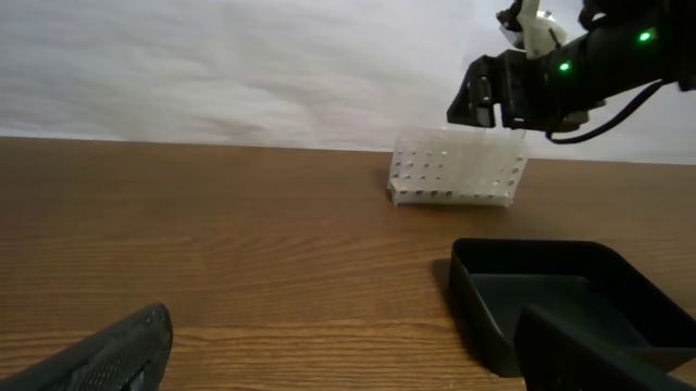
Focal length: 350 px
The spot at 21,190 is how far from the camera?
Depth: 44.3cm.

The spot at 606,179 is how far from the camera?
Depth: 64.9cm.

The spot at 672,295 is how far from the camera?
Depth: 38.1cm.

